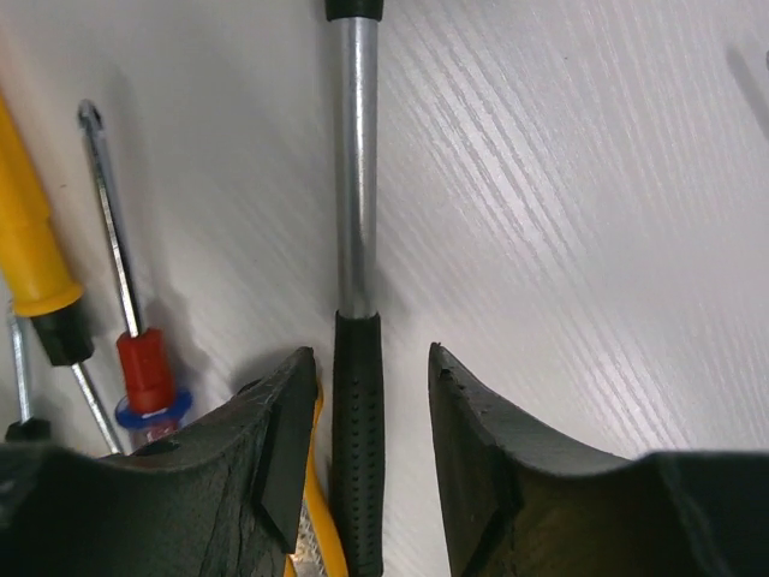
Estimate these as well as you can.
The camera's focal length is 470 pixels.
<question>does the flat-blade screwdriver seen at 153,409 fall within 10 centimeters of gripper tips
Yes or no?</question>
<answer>Yes</answer>
